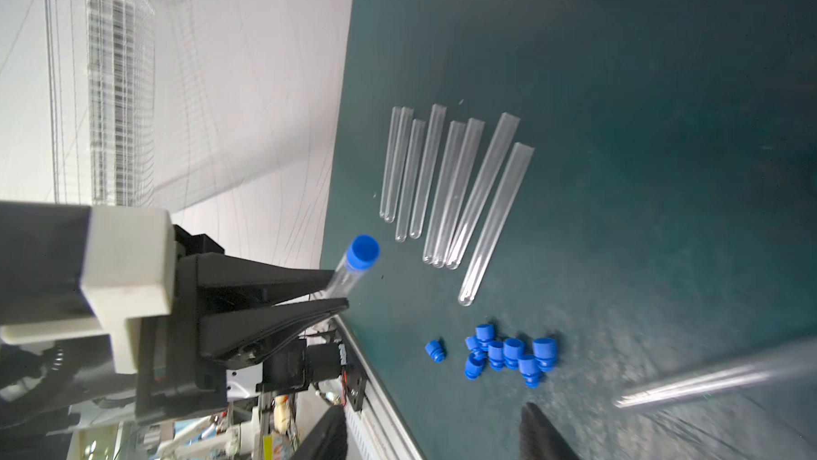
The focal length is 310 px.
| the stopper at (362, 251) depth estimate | 151 mm |
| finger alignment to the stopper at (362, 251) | 33 mm to the left; 19 mm up |
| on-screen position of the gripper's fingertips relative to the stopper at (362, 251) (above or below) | below |
